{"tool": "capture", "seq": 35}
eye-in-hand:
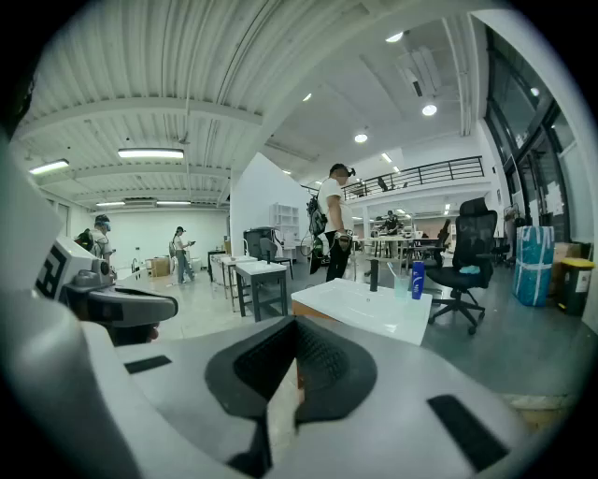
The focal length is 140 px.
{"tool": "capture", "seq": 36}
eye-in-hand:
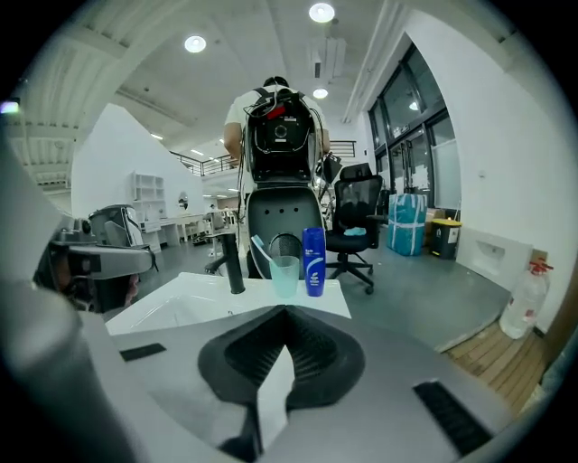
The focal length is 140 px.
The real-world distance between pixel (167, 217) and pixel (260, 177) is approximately 12 ft.
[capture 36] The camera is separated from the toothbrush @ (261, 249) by 1 ft.
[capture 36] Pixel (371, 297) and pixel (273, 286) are 3 ft apart.
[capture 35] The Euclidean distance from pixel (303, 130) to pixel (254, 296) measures 20 ft.
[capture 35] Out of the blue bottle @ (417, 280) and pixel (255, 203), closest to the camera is the blue bottle @ (417, 280).
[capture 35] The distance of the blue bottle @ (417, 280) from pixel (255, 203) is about 11 ft.
